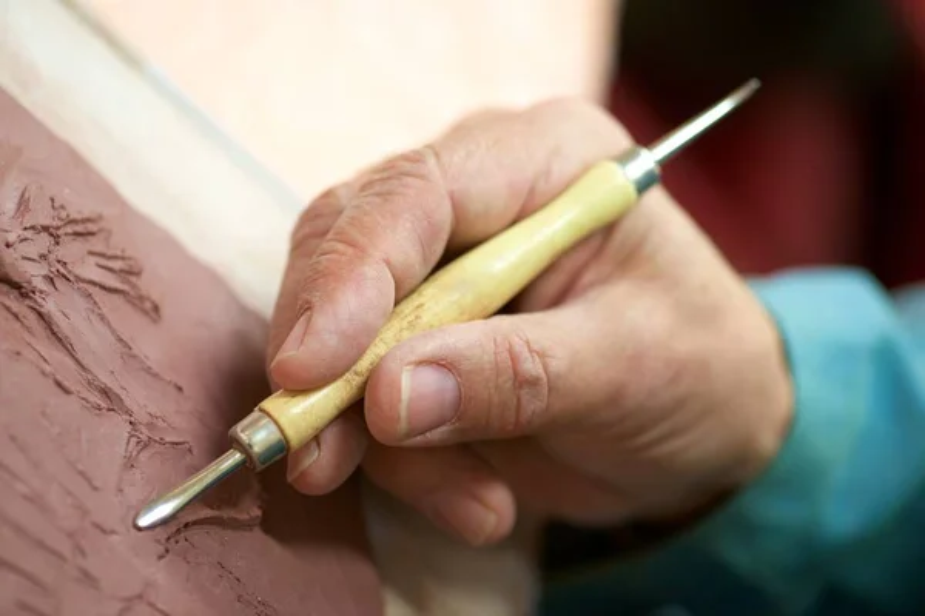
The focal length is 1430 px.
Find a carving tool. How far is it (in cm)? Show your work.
Position in the image: (449, 301)
Edges: (139, 527), (759, 83)
Size in pixels = sqrt((759 - 139)^2 + (527 - 83)^2) = 763 px
Real size: about 14.7 cm
Distance = focal length * real size / size in pixels = 1430 * 14.7 / 763 = 27.6 cm
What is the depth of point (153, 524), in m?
0.240
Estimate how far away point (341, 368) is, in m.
0.256
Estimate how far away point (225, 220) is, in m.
0.318
